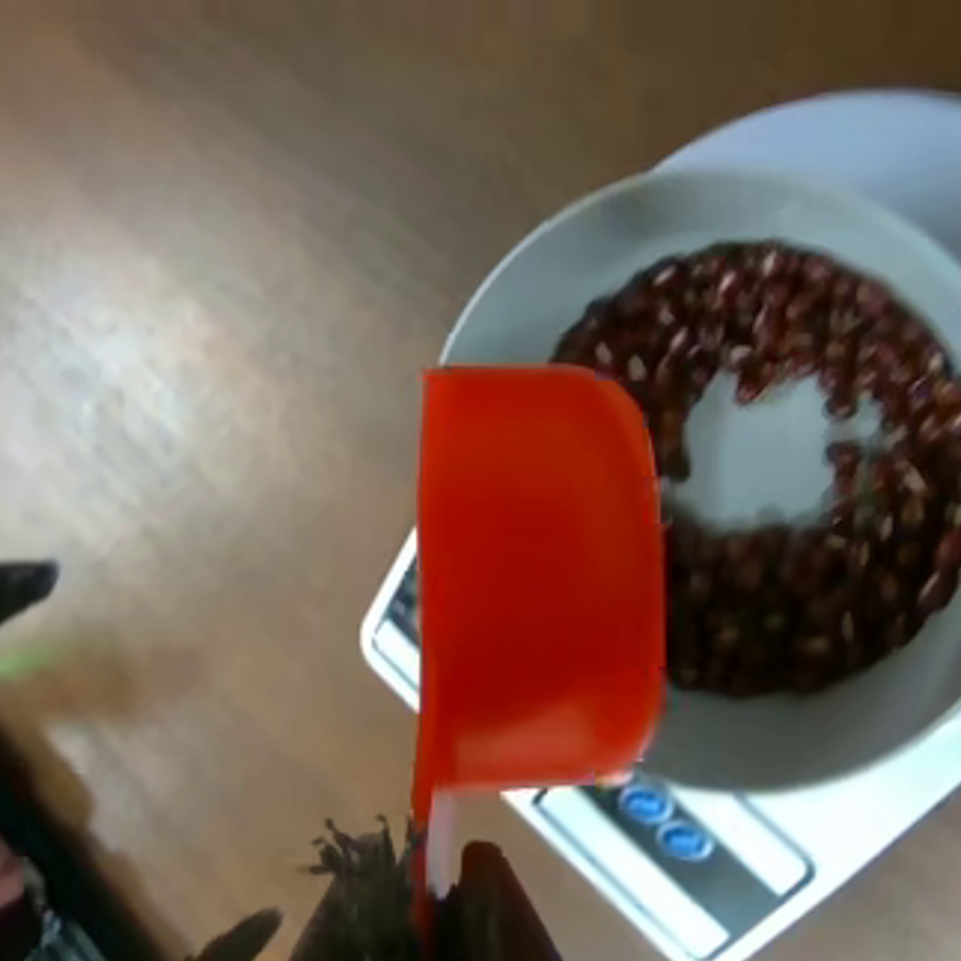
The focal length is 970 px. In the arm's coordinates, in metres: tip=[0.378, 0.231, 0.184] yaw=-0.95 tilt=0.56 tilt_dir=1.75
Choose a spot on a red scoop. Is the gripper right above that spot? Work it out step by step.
Red scoop: at (537, 566)
Going straight down, the gripper lands at: (759, 583)
Gap right in the picture: about -0.001 m
Gap up in the picture: about 0.028 m
Picture right, in the arm's axes = (cos(yaw), sin(yaw)) = (cos(-0.95), sin(-0.95)) = (0.582, -0.813)
Picture up, in the arm's axes = (-sin(yaw), cos(yaw)) = (0.813, 0.582)
Move = gap right * picture right + gap up * picture up = -0.001 * (0.582, -0.813) + 0.028 * (0.813, 0.582) = (0.022, 0.017) m
Goal = tip + move = (0.378, 0.231) + (0.022, 0.017) = (0.400, 0.248) m
Length of the move = sqrt(0.022^2 + 0.017^2) = 0.028 m
Lined up (within 0.02 m)? 0.028 >= 0.02, so no
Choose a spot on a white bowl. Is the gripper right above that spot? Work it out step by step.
White bowl: at (775, 450)
Going straight down, the gripper lands at: (759, 583)
Gap right in the picture: about 0.000 m
Gap up in the picture: about 0.029 m
Picture right, in the arm's axes = (cos(yaw), sin(yaw)) = (cos(-0.95), sin(-0.95)) = (0.582, -0.813)
Picture up, in the arm's axes = (-sin(yaw), cos(yaw)) = (0.813, 0.582)
Move = gap right * picture right + gap up * picture up = 0.000 * (0.582, -0.813) + 0.029 * (0.813, 0.582) = (0.024, 0.017) m
Goal = tip + move = (0.378, 0.231) + (0.024, 0.017) = (0.402, 0.248) m
Length of the move = sqrt(0.024^2 + 0.017^2) = 0.029 m
Lined up (within 0.02 m)? 0.029 >= 0.02, so no
